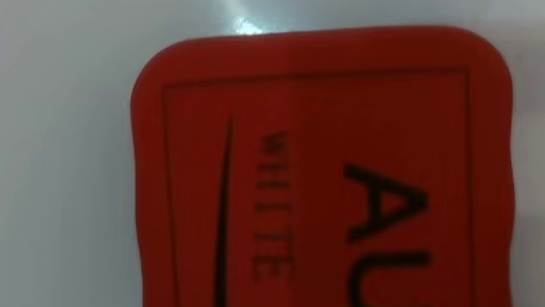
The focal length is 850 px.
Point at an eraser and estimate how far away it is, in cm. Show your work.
Location: (328, 289)
Edges: (143, 295), (510, 290)
Size in pixels = √((510 − 143)² + (295 − 290)²) = 367 px
Real size ≈ 5.1 cm
Distance = focal length × real size ÷ size in pixels = 850 × 5.1 ÷ 367 = 11.8 cm
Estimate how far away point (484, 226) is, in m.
0.114
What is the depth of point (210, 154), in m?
0.115
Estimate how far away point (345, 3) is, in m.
0.135
